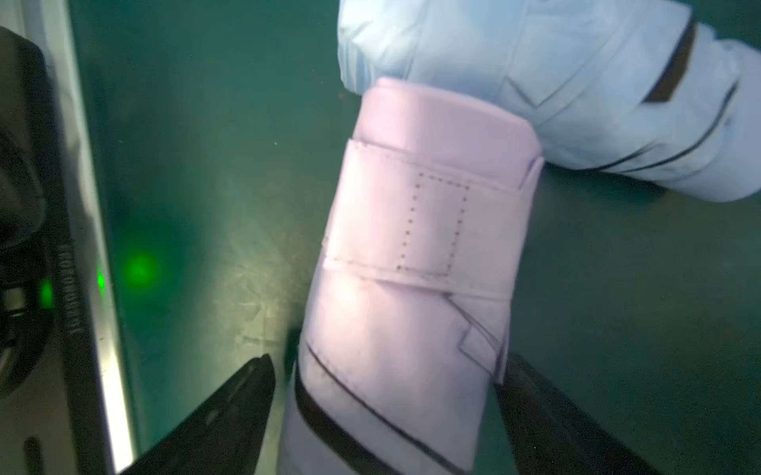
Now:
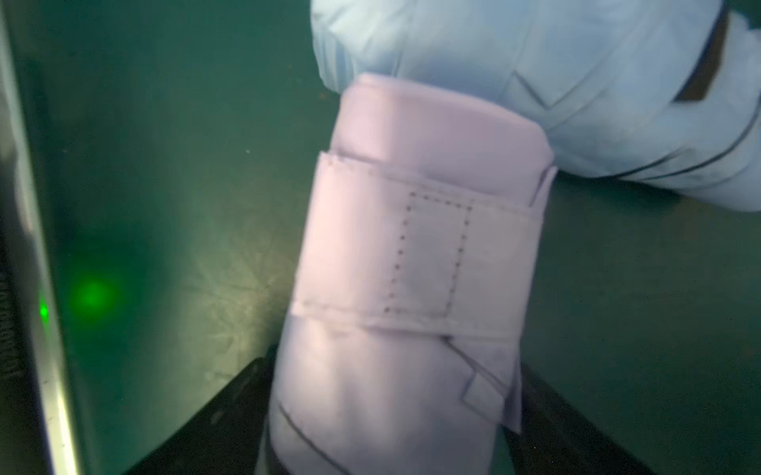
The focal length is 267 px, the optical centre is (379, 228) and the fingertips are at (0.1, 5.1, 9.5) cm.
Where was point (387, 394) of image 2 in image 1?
[397, 339]
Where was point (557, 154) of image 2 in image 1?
[544, 147]
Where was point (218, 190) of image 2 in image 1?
[249, 178]
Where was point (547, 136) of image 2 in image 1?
[535, 132]
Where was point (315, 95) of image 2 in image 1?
[334, 97]
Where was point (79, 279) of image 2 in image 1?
[130, 252]
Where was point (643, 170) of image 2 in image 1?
[622, 163]
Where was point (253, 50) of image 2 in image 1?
[281, 56]
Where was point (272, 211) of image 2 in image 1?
[295, 197]
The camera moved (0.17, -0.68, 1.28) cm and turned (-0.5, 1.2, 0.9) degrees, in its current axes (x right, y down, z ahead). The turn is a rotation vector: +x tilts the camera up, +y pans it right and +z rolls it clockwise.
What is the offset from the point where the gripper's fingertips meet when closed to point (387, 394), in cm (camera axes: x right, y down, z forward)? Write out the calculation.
Match in image 1: (397, 339)
Lens distortion: small
Corrected for the turn = (397, 339) rotated by (0.5, -1.2, -0.9) degrees = (393, 336)
Disparity in y = 336 − 394 = -58 px
Pixels from centre = 336 − 228 = 108 px
Depth = (focal length × move down − pixels from centre × move ahead) / disparity = (267 × (-0.68) − 108 × 1.28) / (-58) = (-181.56 − 138.24) / (-58) = -319.8 / (-58) = 5.5 cm
Right of the camera ≈ 0.2 cm
Down from the camera ≈ 3.2 cm
Offset = (right, down, depth) − fingertips = (0.2, 3.2, 5.5) − (0.1, 5.1, 9.5) = (0.1, -1.9, -4.0) cm
Between the fingers? no
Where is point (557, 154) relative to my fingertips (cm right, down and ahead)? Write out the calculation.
Match in image 1: (544, 147)
Lens distortion: small
Corrected for the turn = (544, 147) rotated by (0.5, -1.2, -0.9) degrees = (536, 143)
Disparity in x = 536 − 557 = -21 px
Pixels from centre = 536 − 379 = 157 px
Depth = (focal length × move right − pixels from centre × move ahead) / disparity = (267 × 0.17 − 157 × 1.28) / (-21) = (45.39 − 200.96) / (-21) = -155.57 / (-21) = 7.4 cm
Right of the camera ≈ 5.0 cm
Down from the camera ≈ -1.9 cm
Offset = (right, down, depth) − fingertips = (5.0, -1.9, 7.4) − (0.1, 5.1, 9.5) = (4.9, -7.0, -2.1) cm
Between the fingers? no
